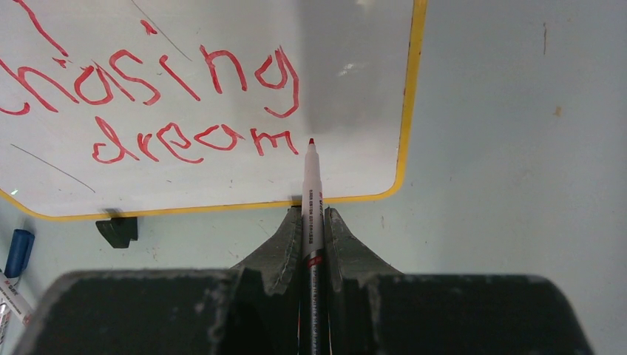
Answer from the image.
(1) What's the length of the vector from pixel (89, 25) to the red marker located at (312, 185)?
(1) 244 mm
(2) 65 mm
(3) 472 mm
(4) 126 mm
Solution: 4
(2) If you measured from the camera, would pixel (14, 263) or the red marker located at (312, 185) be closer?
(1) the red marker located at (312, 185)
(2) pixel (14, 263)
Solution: 1
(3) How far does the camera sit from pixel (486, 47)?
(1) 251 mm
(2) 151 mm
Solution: 1
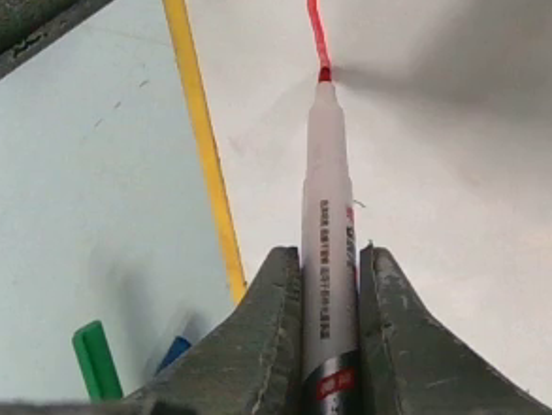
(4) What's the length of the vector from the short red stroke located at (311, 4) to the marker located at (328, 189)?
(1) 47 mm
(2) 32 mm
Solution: 1
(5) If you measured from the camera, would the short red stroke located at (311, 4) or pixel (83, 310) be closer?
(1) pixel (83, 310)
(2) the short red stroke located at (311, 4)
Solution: 2
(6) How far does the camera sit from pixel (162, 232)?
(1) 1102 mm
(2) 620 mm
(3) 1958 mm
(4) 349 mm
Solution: 4
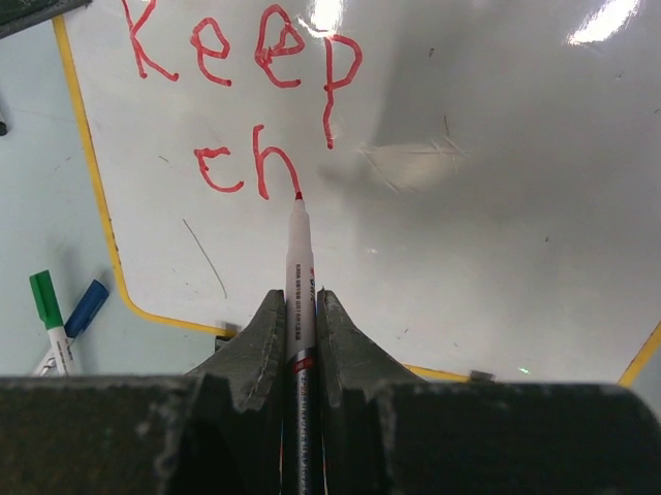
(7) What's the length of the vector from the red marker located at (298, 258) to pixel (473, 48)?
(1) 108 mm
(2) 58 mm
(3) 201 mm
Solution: 1
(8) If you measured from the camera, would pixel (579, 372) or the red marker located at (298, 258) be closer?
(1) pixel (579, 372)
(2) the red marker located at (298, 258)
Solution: 2
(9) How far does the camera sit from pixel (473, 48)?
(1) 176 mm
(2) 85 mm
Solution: 1
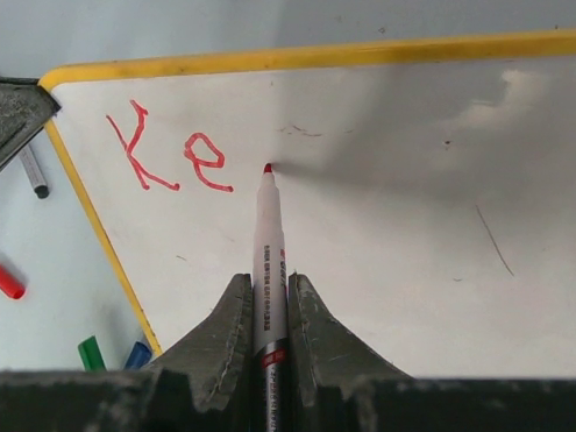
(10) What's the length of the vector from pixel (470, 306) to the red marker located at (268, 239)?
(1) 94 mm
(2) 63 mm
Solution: 1
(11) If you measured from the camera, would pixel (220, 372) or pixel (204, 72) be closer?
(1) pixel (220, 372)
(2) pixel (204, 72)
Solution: 1
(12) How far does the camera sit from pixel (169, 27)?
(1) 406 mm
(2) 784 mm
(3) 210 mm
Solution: 1
